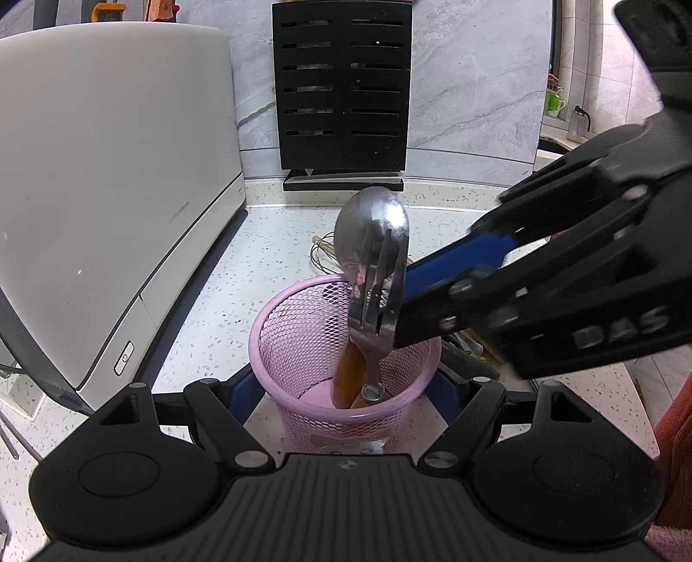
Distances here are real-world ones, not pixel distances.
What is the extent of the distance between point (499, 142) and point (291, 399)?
1.472ft

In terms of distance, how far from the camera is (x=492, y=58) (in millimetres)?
315

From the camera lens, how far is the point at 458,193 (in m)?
0.438

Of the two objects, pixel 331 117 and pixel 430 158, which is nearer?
pixel 331 117

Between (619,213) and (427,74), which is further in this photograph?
(427,74)

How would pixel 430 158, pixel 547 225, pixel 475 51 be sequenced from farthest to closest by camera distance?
pixel 430 158 > pixel 475 51 > pixel 547 225

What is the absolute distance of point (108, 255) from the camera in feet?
0.573

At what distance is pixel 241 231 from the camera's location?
0.409 metres

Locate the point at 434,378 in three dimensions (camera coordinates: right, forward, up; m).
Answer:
(0.033, 0.116, -0.034)

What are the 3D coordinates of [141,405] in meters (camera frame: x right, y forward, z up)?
(-0.058, 0.073, -0.033)

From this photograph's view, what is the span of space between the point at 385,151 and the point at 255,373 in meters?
0.332

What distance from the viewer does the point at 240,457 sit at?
0.060 m

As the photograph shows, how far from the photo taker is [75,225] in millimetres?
138

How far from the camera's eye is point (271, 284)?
12.73 inches

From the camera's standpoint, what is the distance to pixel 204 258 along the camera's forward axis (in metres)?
0.353

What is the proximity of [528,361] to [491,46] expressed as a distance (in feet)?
1.440

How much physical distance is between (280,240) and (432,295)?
1.026 feet
